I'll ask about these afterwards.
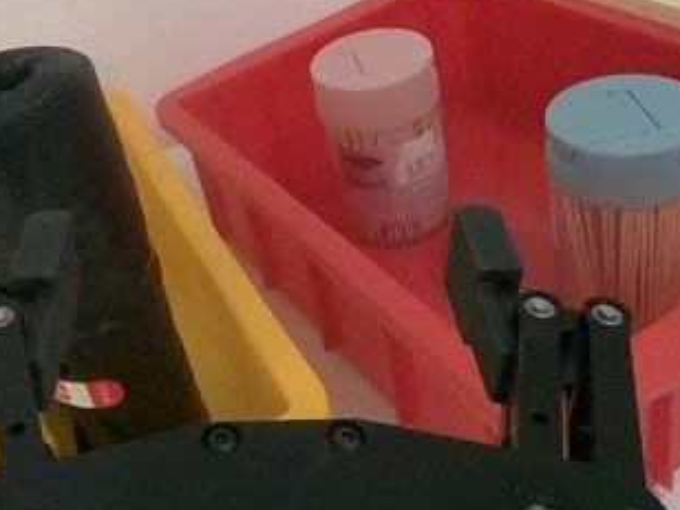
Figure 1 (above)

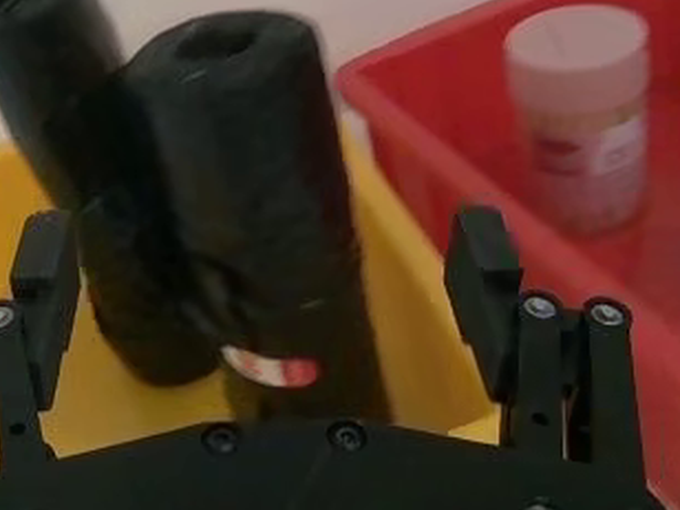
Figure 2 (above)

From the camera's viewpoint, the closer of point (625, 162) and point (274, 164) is point (274, 164).
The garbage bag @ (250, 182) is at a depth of 8.1 in.
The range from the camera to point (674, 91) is 18.3 in.
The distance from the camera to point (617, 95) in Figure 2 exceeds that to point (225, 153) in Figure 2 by 5.6 in.
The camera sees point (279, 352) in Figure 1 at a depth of 10.2 in.
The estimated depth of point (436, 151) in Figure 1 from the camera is 15.2 in.
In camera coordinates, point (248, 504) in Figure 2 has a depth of 4.4 in.
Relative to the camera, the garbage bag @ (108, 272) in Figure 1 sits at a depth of 9.0 in.
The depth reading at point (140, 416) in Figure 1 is 10.3 in.
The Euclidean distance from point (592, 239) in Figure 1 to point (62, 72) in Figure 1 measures 7.9 in.
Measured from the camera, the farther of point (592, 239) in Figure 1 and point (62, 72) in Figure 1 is point (592, 239) in Figure 1.
